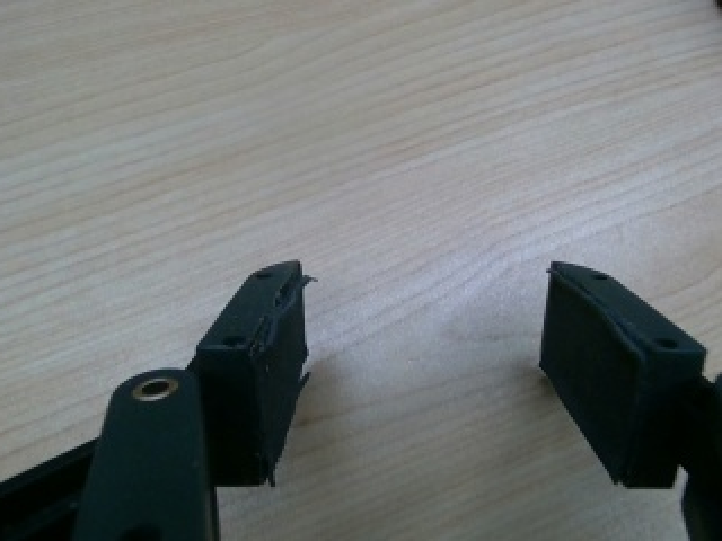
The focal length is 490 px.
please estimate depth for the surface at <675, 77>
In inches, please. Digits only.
6.2
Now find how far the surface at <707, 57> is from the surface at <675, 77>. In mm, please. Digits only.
17
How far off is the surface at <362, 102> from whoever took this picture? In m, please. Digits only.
0.161
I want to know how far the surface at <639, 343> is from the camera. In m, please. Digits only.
0.067
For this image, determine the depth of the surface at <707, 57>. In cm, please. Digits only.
16.3
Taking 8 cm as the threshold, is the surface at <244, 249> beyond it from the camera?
yes
